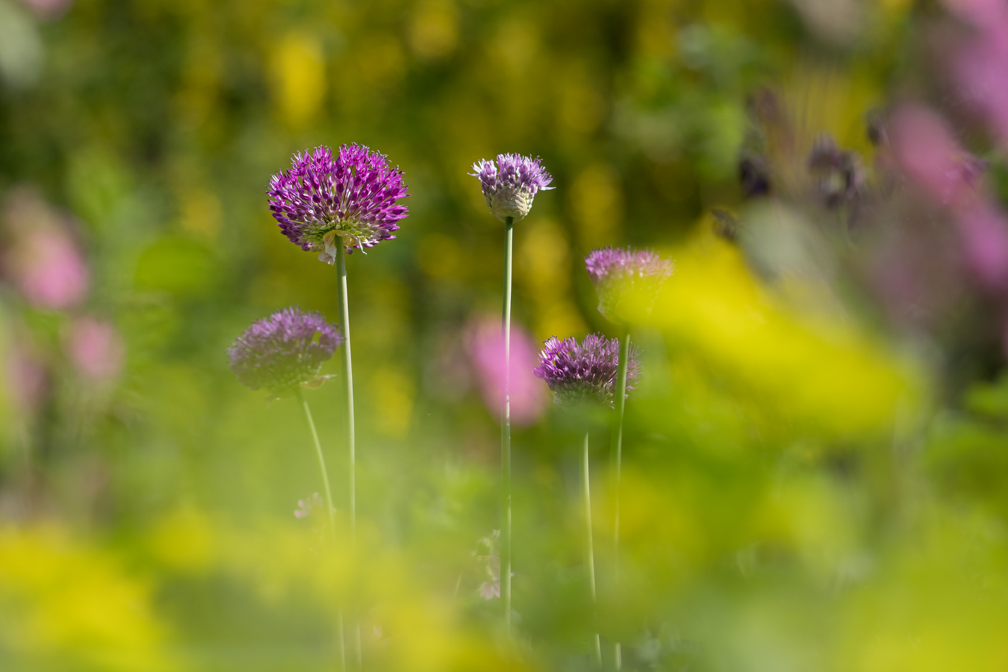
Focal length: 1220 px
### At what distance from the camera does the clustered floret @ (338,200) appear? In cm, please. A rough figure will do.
It's about 72 centimetres away.

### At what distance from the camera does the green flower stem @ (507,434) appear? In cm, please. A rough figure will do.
It's about 68 centimetres away.

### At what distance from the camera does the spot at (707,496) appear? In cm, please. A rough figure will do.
It's about 43 centimetres away.

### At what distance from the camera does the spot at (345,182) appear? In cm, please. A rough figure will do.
It's about 72 centimetres away.

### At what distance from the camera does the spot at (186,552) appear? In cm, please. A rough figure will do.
It's about 50 centimetres away.

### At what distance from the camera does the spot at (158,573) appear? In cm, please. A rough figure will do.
It's about 50 centimetres away.

